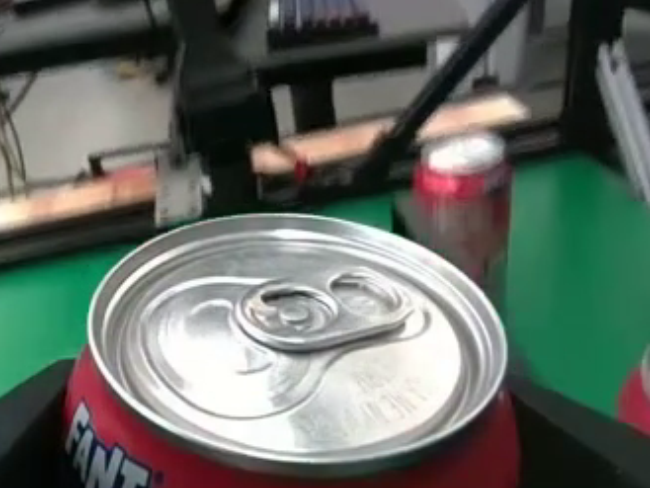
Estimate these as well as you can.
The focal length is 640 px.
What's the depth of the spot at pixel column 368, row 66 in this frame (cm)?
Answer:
about 92.8 centimeters
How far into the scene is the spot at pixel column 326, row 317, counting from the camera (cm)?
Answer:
about 8.5 centimeters
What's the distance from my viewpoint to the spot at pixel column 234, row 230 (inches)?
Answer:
about 3.9 inches
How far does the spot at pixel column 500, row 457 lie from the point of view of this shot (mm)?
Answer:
about 82 millimeters
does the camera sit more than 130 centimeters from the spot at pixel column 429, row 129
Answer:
no
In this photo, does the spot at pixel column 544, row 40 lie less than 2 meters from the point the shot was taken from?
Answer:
no
